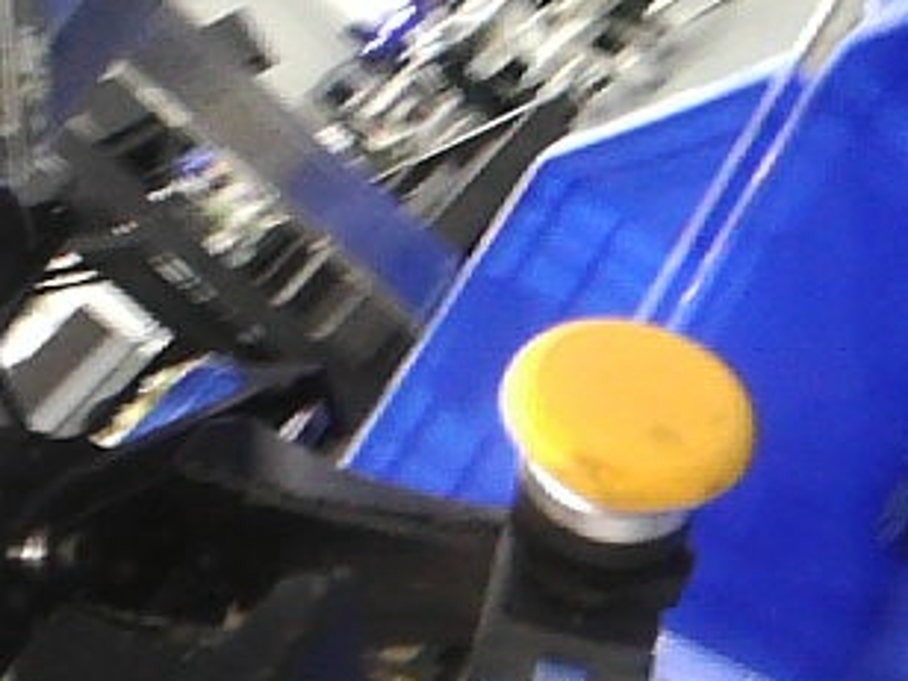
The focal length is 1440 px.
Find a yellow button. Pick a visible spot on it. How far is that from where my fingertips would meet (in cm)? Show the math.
Where the fingertips would meet: pixel (676, 661), depth ≈ 11.7 cm
Yellow button: pixel (620, 411), depth ≈ 20.5 cm
Ahead = object depth − fingertip depth = 20.5 − 11.7 = 8.8 cm
Right of the fingertips ≈ -0.7 cm
Down from the fingertips ≈ -1.2 cm
Straight-line distance = √(ahead² + right² + down²) = √(8.8² + (-0.7)² + (-1.2)²) = 8.9 cm
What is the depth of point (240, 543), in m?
0.25
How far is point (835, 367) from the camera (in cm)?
68.2
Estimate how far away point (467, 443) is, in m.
1.04
